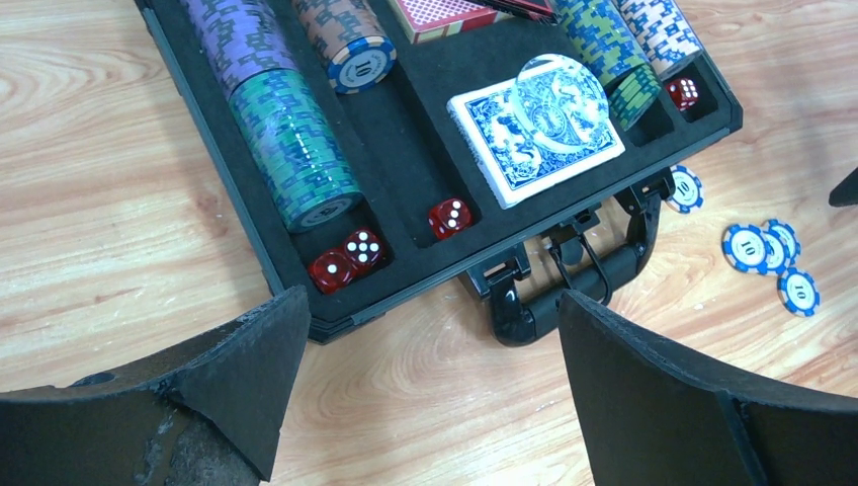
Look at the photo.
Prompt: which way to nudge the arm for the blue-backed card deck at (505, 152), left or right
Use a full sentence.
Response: Aligning the TCP with the blue-backed card deck at (505, 152) requires a shift to the right.

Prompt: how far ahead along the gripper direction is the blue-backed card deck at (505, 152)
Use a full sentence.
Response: The forward distance from the fingertips along the approach axis to the blue-backed card deck at (505, 152) is 4.2 in.

